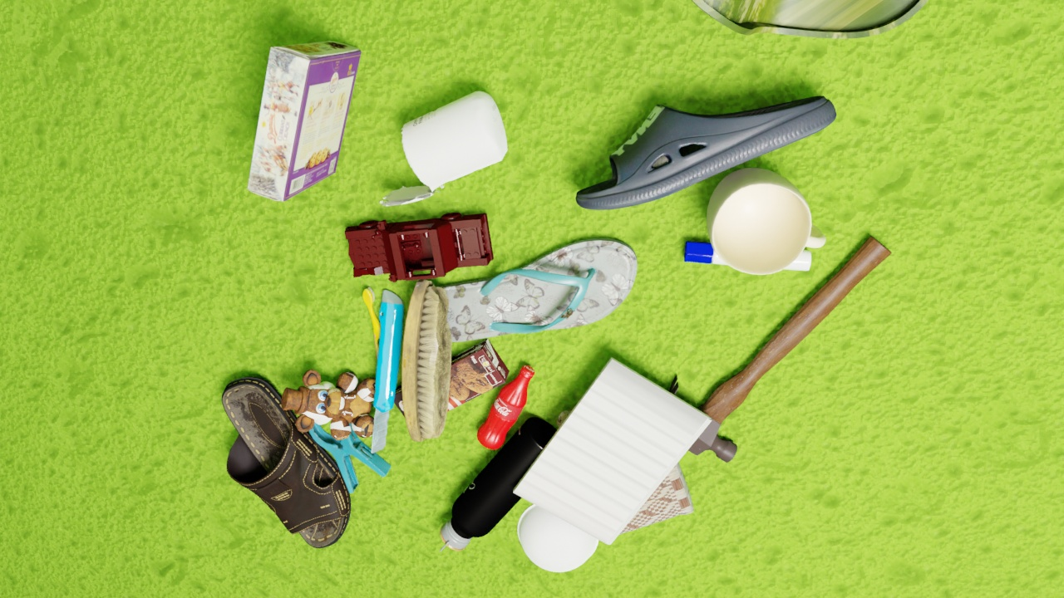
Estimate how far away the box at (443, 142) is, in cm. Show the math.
Edge pixels: (379, 202), (506, 143)
Real size ≈ 15.1 cm
Size in pixels = √((506 − 379)² + (202 − 143)²) = 140 px
Focal length ≈ 760 px
Depth = focal length × real size ÷ size in pixels = 760 × 15.1 ÷ 140 = 82.0 cm
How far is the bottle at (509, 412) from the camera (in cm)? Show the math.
Edge pixels: (530, 366), (484, 447)
Real size ≈ 11.5 cm
Size in pixels = √((530 − 484)² + (447 − 366)²) = 93 px
Depth = focal length × real size ÷ size in pixels = 760 × 11.5 ÷ 93 = 94.0 cm
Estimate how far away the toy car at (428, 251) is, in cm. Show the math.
Edge pixels: (348, 254), (490, 240)
Real size ≈ 16.4 cm
Size in pixels = √((490 − 348)² + (254 − 240)²) = 143 px
Depth = focal length × real size ÷ size in pixels = 760 × 16.4 ÷ 143 = 87.2 cm
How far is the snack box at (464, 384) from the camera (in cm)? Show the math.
Edge pixels: (401, 411), (499, 356)
Real size ≈ 14.0 cm
Size in pixels = √((499 − 401)² + (411 − 356)²) = 112 px
Depth = focal length × real size ÷ size in pixels = 760 × 14.0 ÷ 112 = 95.0 cm
